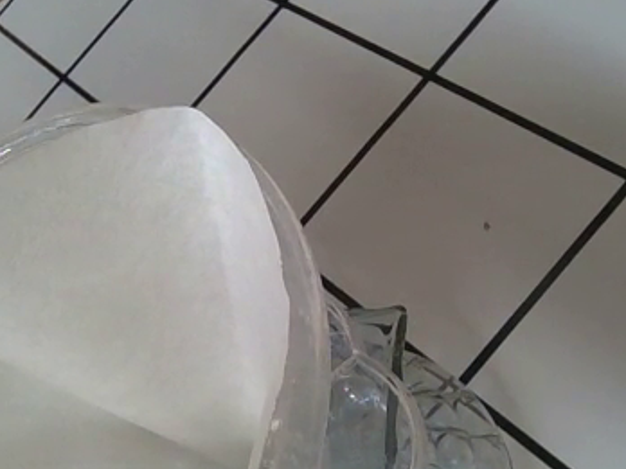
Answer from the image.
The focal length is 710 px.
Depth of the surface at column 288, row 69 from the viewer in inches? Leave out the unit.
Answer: 14.0
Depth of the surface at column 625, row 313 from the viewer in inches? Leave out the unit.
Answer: 9.7
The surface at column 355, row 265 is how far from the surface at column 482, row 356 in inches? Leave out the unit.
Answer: 2.6
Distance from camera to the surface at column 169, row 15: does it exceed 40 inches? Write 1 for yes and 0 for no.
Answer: 0
